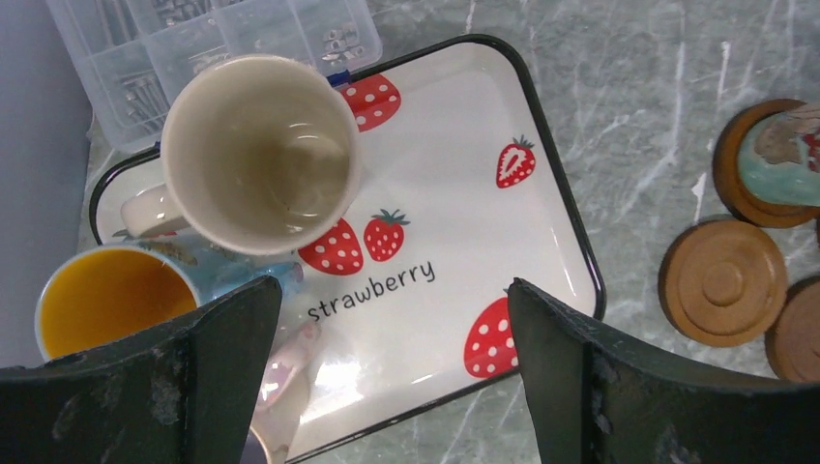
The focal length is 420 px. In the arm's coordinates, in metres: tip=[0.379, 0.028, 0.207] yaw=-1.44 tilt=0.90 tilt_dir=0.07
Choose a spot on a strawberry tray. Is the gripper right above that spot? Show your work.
Strawberry tray: pixel (462, 219)
Where the gripper would land: (383, 257)
Offset right in the picture ≈ 0.064 m
Offset up in the picture ≈ 0.032 m
Picture right, in the arm's axes = (cos(yaw), sin(yaw)) = (cos(-1.44), sin(-1.44)) = (0.130, -0.991)
Picture up, in the arm's axes = (-sin(yaw), cos(yaw)) = (0.991, 0.130)
Move = offset right · picture right + offset up · picture up = 0.064 · (0.130, -0.991) + 0.032 · (0.991, 0.130) = (0.040, -0.059) m
Target = tip + move = (0.379, 0.028) + (0.040, -0.059) = (0.419, -0.031) m
Length of the move = √(0.040² + (-0.059)²) = 0.071 m
Lined up (within 0.02 m)? 0.071 ≥ 0.02, so no
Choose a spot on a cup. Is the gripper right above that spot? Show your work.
Cup: pixel (260, 157)
Where the gripper would land: (383, 257)
Offset right in the picture ≈ -0.087 m
Offset up in the picture ≈ 0.070 m
Picture right, in the arm's axes = (cos(yaw), sin(yaw)) = (cos(-1.44), sin(-1.44)) = (0.130, -0.991)
Picture up, in the arm's axes = (-sin(yaw), cos(yaw)) = (0.991, 0.130)
Move = offset right · picture right + offset up · picture up = -0.087 · (0.130, -0.991) + 0.070 · (0.991, 0.130) = (0.058, 0.095) m
Target = tip + move = (0.379, 0.028) + (0.058, 0.095) = (0.437, 0.123) m
Length of the move = √(0.058² + 0.095²) = 0.111 m
Lined up (within 0.02 m)? 0.111 ≥ 0.02, so no
